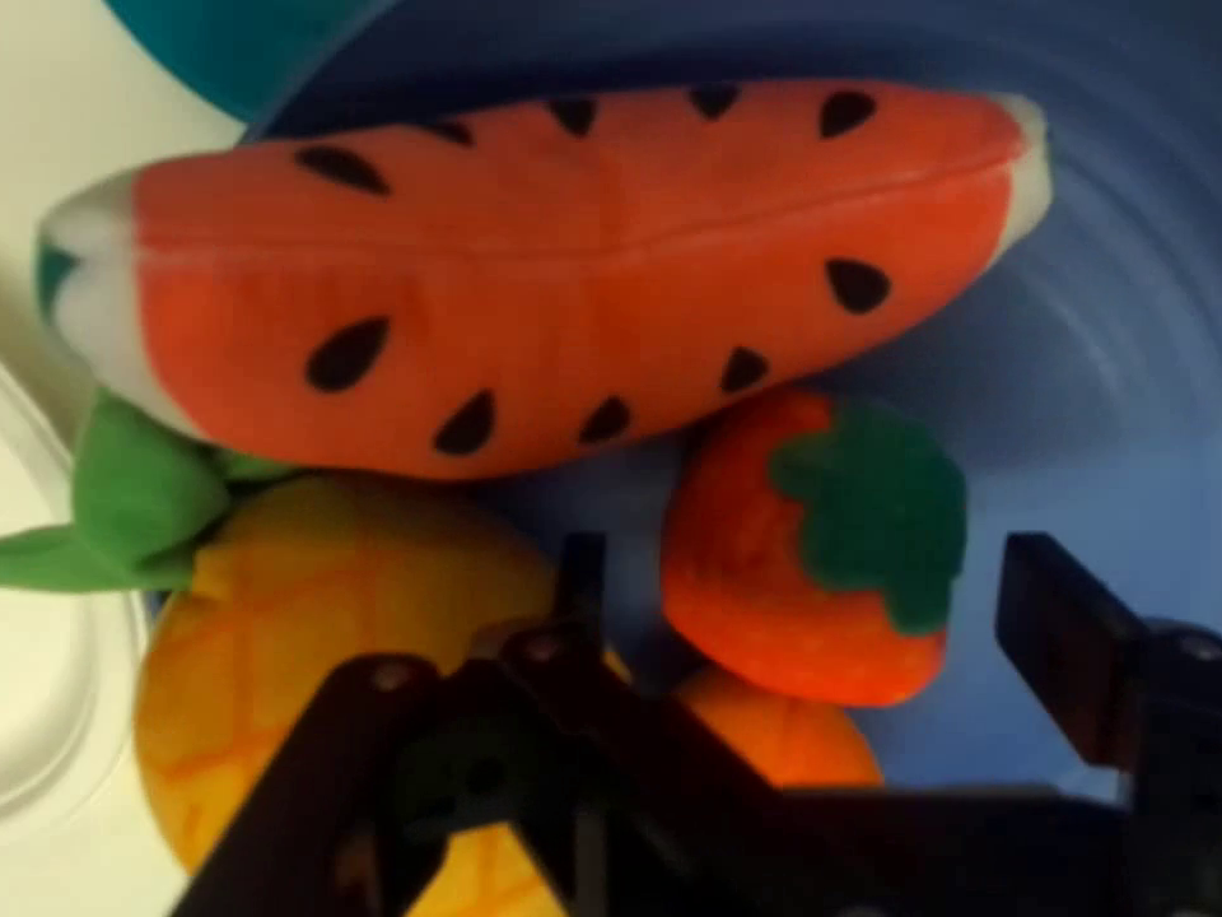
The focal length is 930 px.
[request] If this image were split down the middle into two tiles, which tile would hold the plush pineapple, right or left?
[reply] Left
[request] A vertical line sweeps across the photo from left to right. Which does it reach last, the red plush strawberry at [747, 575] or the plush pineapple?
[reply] The red plush strawberry
